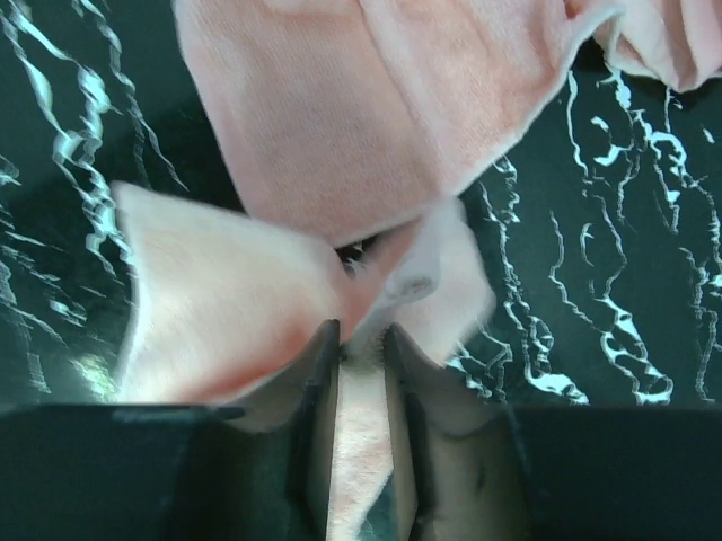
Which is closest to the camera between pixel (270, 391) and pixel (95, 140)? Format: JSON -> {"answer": "pixel (270, 391)"}
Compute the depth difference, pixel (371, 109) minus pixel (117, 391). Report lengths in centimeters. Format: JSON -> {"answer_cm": -3.9}
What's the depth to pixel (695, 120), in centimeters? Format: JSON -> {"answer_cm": 26.2}
